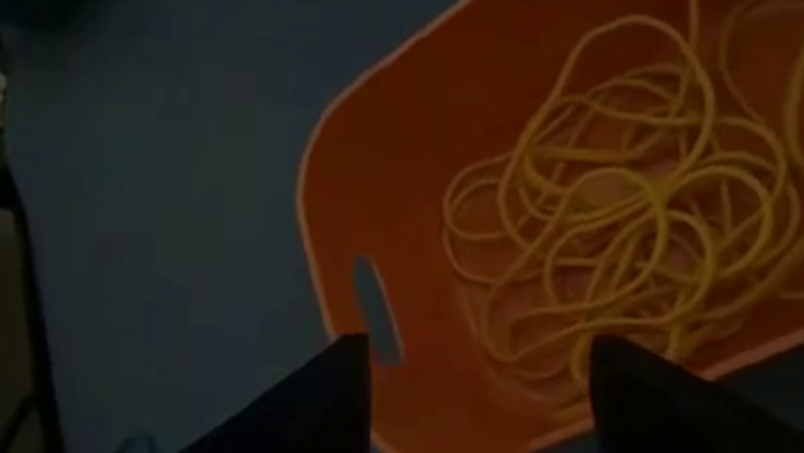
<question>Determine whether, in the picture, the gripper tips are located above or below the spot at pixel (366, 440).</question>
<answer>above</answer>
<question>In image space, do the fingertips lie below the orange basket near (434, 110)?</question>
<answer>yes</answer>
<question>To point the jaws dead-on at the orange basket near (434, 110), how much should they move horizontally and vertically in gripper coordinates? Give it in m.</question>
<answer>0.008 meters to the left / 0.026 meters up</answer>
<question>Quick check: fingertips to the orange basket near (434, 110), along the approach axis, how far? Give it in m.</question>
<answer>0.095 meters</answer>
